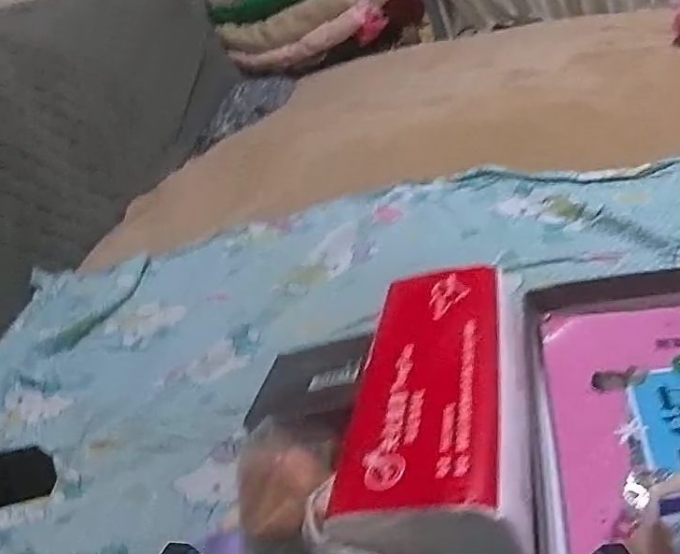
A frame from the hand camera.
Operator: Which is farther out, the point at [262, 137] or the point at [20, 236]?
a) the point at [20, 236]
b) the point at [262, 137]
Robot: b
Operator: please estimate depth for the point at [395, 39]
a) 1969mm
b) 3121mm
c) 7847mm
d) 4949mm
Robot: a
Operator: Of the two, the point at [503, 45] and the point at [187, 223], which one is farther back?
a) the point at [187, 223]
b) the point at [503, 45]
Robot: b
Operator: How far away does the point at [605, 498] sit from the point where this was shot?
a) 447mm
b) 250mm
Robot: b
Operator: I'd like the distance from the camera to the point at [234, 232].
a) 426mm
b) 762mm
Robot: b
Operator: how far between the point at [503, 45] and the point at [262, 137]
a) 683mm
b) 147mm
c) 245mm
d) 409mm
Robot: a
